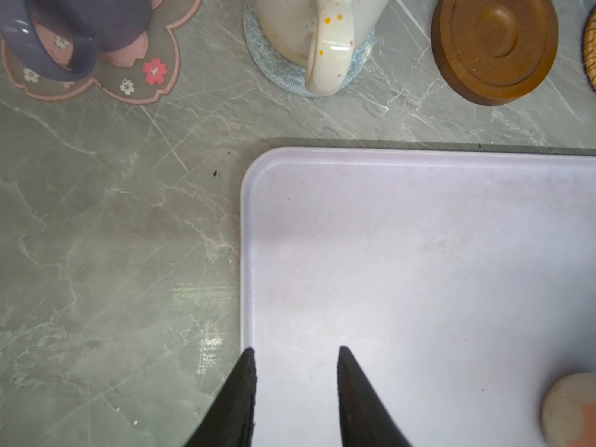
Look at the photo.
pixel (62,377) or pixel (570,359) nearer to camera Pixel (62,377)
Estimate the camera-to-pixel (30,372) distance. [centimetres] 18.4 cm
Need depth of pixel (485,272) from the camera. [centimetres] 21.9 cm
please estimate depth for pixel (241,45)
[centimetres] 19.6 cm
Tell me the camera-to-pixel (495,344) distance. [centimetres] 22.1 cm
